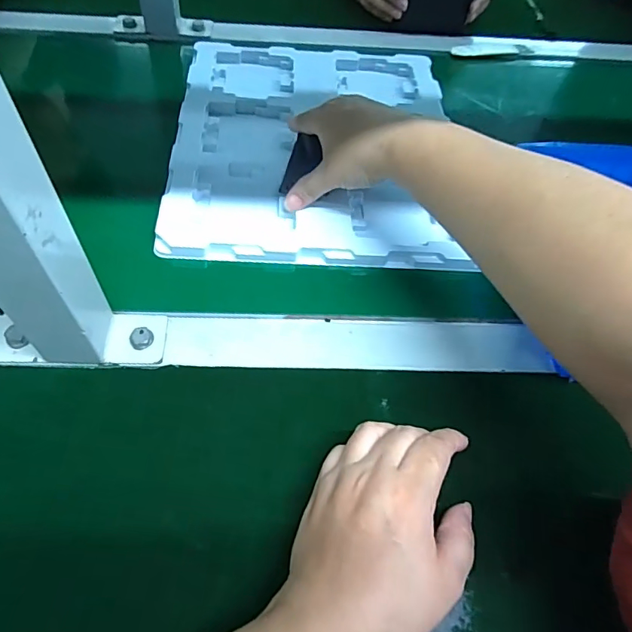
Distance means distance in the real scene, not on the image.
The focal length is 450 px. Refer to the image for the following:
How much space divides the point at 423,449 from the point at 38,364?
0.254m

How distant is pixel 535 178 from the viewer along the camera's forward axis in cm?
23.3

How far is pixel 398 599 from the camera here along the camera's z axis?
199 millimetres

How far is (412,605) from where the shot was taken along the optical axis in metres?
0.199

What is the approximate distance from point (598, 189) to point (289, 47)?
1.461 feet

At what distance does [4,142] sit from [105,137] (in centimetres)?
109.0

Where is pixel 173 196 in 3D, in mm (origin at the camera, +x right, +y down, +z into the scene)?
(-124, -103, 382)

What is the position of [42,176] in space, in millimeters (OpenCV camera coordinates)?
(-133, -67, 209)

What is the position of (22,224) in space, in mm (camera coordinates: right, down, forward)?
(-132, -41, 192)

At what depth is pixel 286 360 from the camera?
1.067ft

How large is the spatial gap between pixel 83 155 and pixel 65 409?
103.1 cm

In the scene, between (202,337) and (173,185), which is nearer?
(202,337)

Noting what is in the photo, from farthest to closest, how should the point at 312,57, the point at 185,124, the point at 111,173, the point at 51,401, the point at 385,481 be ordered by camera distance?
the point at 111,173
the point at 312,57
the point at 185,124
the point at 51,401
the point at 385,481

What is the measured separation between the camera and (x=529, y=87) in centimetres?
57.5

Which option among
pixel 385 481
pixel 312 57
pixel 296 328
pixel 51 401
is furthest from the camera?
pixel 312 57

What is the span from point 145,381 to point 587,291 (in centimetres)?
25.9

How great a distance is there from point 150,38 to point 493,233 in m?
0.523

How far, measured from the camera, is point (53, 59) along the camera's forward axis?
92.6 centimetres

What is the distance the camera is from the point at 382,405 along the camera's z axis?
0.311 meters

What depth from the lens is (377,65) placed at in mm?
551

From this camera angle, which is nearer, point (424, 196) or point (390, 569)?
point (390, 569)

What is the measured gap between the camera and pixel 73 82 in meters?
0.986

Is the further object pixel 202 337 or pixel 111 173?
pixel 111 173
